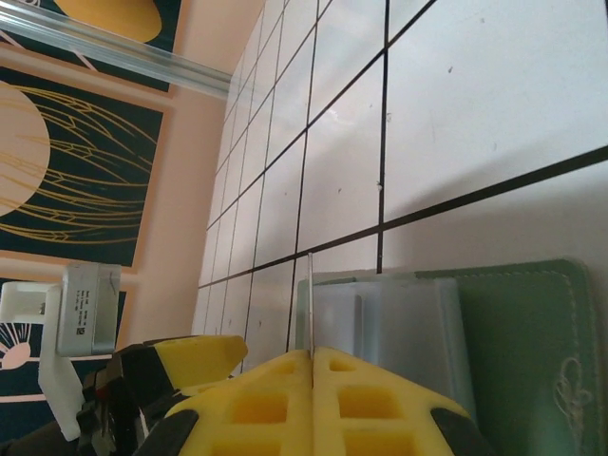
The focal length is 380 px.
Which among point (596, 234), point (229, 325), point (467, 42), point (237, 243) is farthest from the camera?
point (237, 243)

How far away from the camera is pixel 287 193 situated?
0.302m

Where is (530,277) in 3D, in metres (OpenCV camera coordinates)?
(0.063, 0.013, 0.104)

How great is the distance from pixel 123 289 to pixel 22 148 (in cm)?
28.9

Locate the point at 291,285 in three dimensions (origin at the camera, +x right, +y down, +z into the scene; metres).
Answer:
(-0.009, 0.037, 0.262)

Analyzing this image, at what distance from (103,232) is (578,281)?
69.1 cm

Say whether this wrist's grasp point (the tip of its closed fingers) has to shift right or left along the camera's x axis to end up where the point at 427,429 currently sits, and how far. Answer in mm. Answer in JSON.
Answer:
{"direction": "right", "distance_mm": 17}

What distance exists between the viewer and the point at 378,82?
201 mm

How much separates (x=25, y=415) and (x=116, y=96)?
551 mm

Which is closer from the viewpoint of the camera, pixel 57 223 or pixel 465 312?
pixel 465 312

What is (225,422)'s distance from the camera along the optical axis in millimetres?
62

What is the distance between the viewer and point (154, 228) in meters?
0.677

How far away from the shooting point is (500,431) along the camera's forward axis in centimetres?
10.3

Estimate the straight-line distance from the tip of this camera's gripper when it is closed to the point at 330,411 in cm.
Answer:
3.1

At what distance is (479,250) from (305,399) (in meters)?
0.083

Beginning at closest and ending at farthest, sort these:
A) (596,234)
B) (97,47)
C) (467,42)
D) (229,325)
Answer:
(596,234)
(467,42)
(229,325)
(97,47)

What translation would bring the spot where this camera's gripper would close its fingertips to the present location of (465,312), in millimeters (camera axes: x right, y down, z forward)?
(51, -8, 29)

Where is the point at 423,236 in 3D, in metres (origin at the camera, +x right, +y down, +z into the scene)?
(0.047, 0.002, 0.147)

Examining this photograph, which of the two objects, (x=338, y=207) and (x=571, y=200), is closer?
(x=571, y=200)

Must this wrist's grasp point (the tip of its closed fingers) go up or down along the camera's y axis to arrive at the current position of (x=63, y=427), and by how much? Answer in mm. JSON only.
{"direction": "down", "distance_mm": 52}

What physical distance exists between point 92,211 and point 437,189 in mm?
652

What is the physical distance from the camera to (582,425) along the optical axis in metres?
0.086

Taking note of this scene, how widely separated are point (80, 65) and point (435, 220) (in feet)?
2.530

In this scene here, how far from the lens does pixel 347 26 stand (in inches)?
9.90

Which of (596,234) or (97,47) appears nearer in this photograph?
(596,234)

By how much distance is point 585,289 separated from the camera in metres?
0.090

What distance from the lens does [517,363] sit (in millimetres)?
103
